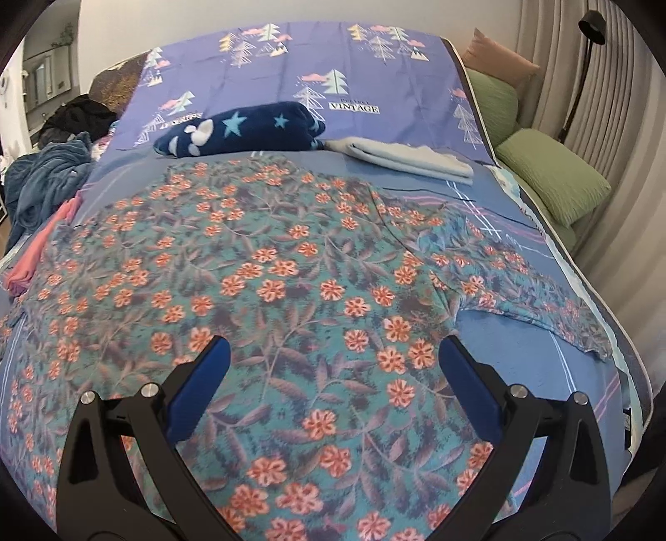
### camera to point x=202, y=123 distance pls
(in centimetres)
42.8 centimetres.

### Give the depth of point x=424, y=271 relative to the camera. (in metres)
0.200 metres.

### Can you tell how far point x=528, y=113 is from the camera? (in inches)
35.0 inches.

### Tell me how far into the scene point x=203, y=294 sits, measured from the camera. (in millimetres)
179 millimetres.

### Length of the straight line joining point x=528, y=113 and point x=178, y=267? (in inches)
62.9 inches.

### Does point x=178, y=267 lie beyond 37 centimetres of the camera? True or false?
False.

